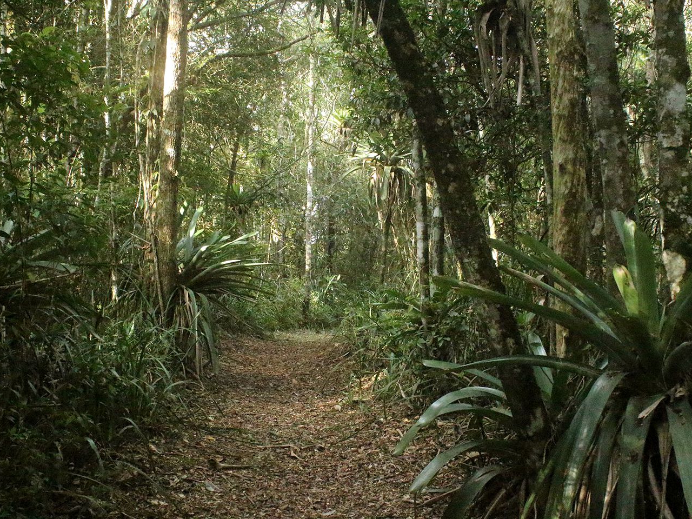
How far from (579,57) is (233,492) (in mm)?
3574

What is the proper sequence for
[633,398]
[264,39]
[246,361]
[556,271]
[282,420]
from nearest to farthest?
[633,398] < [556,271] < [282,420] < [246,361] < [264,39]

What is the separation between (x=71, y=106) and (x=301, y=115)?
20.5 metres

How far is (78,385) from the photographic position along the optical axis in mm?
3765

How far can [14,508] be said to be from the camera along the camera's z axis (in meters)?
2.70

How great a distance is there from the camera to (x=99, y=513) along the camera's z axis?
302 centimetres

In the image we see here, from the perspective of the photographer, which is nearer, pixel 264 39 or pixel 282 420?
pixel 282 420

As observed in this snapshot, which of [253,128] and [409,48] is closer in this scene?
[409,48]

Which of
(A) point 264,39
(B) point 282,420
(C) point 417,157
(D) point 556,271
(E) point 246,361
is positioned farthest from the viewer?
(A) point 264,39

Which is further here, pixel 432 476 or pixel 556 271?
pixel 556 271

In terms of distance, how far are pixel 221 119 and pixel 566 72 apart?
10.1m

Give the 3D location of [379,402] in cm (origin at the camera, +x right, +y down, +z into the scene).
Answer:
(31, 136, 574)

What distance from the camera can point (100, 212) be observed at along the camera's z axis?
6.00 meters

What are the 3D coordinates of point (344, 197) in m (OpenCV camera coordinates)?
(-0.05, -2.11, 20.36)

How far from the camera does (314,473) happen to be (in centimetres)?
437

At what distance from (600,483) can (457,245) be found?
117 centimetres

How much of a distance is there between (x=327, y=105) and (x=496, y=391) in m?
19.7

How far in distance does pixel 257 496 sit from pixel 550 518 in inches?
82.4

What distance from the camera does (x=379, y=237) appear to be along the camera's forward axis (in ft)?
66.3

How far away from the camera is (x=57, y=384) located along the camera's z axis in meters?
3.66

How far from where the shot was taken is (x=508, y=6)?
427cm

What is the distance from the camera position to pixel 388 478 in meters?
4.12

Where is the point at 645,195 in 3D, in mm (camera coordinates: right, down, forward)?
(2440, -523, 4981)
